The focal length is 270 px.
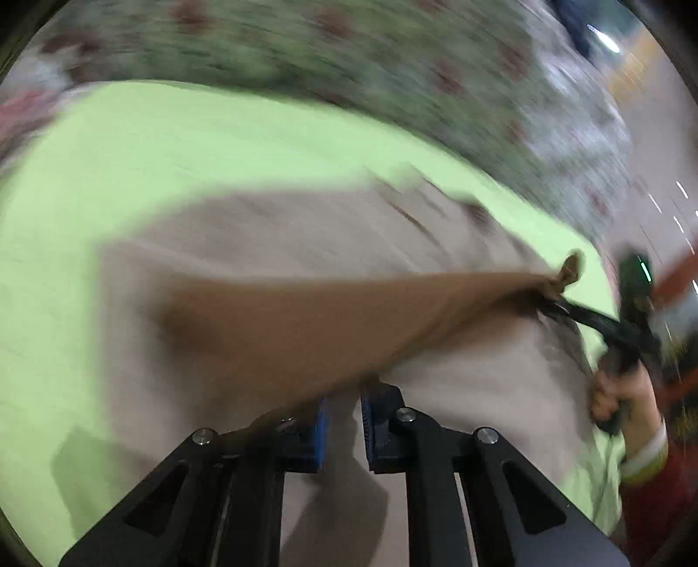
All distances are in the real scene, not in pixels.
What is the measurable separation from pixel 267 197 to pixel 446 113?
0.27 m

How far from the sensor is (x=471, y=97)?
9.49 inches

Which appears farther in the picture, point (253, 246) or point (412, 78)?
point (412, 78)

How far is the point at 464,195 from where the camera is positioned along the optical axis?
288mm

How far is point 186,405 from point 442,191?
0.936 ft

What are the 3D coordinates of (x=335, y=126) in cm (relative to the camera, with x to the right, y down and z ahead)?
(-0.9, -16.5, 23.0)

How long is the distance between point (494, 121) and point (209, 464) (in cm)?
42.7

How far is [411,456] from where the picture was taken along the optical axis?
67 millimetres

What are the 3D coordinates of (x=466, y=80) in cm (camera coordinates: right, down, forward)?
(14.4, -25.3, 22.1)

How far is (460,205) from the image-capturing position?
253 millimetres

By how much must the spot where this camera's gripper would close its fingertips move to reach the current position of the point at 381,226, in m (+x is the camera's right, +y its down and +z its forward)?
(0.026, -0.081, 0.048)

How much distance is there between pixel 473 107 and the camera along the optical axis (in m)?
0.25

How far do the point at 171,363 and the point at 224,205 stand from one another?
0.307ft

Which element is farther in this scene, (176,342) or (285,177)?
(285,177)

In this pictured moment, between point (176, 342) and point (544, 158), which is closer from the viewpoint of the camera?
point (176, 342)

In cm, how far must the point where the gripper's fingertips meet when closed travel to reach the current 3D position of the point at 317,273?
5.3

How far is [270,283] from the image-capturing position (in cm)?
13.9

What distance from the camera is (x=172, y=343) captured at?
0.11 meters

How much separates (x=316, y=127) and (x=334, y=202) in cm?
10.7

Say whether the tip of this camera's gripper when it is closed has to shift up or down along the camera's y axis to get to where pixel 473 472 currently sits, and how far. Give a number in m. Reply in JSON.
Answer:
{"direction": "down", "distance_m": 0.018}

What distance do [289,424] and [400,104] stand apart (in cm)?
32.8

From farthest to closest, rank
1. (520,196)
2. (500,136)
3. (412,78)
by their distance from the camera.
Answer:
(520,196)
(500,136)
(412,78)

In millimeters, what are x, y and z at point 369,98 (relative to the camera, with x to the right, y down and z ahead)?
(28, -220, 246)

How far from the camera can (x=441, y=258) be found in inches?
8.13

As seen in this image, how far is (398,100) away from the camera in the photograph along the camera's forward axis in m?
0.25

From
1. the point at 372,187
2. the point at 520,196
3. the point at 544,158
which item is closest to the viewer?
the point at 372,187

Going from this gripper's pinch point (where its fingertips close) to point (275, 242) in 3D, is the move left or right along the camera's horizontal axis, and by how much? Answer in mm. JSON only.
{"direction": "left", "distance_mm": 39}
